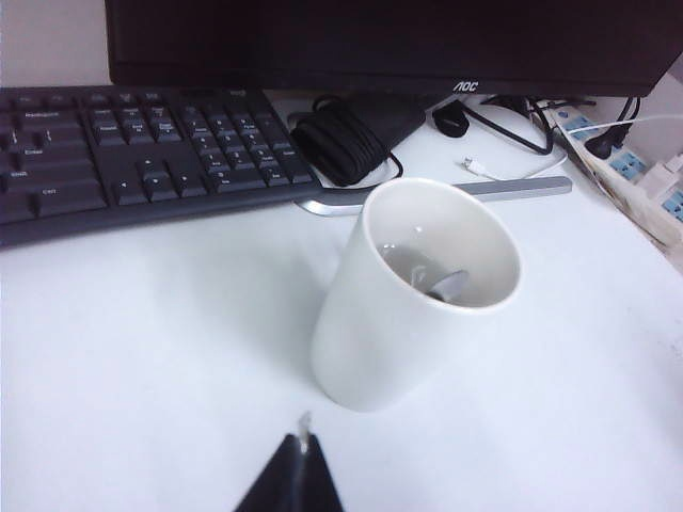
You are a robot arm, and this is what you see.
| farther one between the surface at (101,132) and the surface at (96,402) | surface at (101,132) |
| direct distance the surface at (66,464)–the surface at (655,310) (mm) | 469 |
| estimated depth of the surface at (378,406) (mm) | 288 |
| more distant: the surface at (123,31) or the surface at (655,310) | surface at (655,310) |
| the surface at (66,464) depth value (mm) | 227 |
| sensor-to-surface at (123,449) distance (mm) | 239 |
